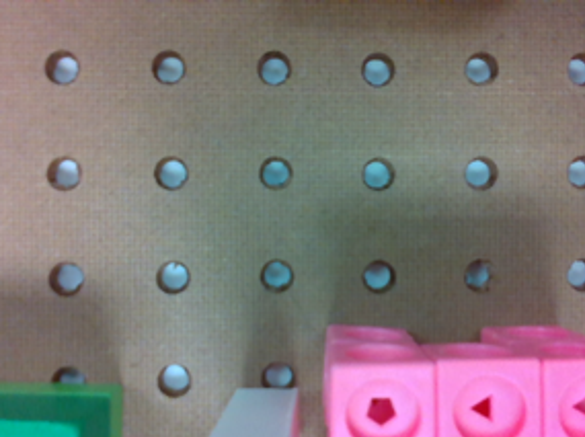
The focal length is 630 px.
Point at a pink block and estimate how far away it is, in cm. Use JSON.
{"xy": [487, 390], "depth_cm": 11.8}
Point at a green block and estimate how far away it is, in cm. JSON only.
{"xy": [60, 429], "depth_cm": 12.4}
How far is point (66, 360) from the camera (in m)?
0.154
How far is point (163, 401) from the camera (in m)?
0.155
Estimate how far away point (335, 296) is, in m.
0.156
